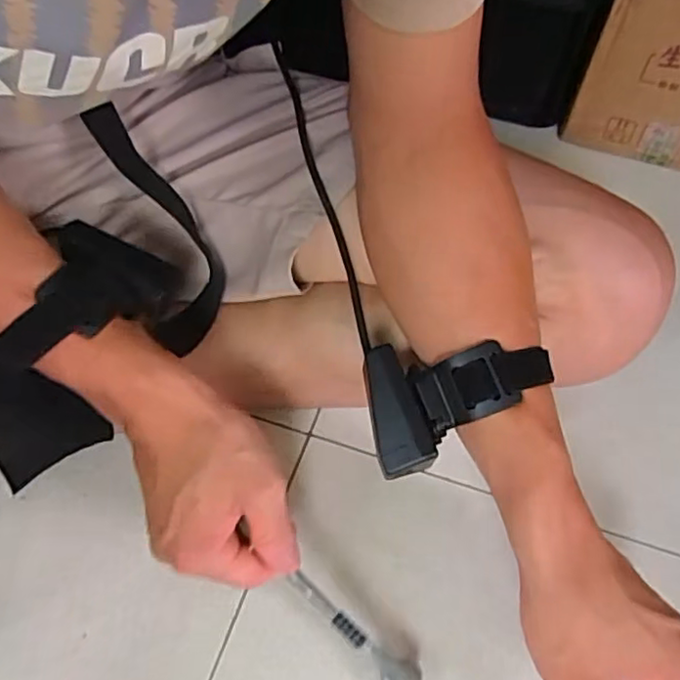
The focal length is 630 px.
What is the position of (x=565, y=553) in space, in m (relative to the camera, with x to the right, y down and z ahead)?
(0.109, 0.102, 0.297)

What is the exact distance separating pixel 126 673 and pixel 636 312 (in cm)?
37.8

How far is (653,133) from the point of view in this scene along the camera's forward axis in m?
0.552

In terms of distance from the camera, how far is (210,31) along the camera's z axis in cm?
27.4

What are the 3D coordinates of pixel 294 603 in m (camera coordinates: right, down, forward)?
(-0.027, 0.165, 0.396)

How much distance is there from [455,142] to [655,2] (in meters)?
0.267

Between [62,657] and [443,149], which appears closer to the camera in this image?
[443,149]

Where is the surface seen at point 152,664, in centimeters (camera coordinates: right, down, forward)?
(-11.0, 19.4, 38.3)

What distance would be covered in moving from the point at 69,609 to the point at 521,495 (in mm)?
288

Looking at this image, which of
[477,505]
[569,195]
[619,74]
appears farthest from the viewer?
[619,74]

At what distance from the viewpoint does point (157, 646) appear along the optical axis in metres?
0.388

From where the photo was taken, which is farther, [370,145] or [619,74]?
[619,74]

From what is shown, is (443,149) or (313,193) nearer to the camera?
(443,149)

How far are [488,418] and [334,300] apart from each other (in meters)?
0.128

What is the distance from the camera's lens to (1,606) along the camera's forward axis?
40.3cm

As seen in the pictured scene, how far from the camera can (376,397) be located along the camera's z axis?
349 mm

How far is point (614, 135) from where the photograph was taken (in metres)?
0.567

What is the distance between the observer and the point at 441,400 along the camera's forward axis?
0.336m

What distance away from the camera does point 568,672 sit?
0.296m

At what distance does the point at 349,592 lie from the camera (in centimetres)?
40.0

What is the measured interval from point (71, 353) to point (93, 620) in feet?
0.609

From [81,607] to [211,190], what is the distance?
27.7 centimetres

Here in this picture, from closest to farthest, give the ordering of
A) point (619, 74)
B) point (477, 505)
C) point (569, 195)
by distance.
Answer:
point (569, 195), point (477, 505), point (619, 74)
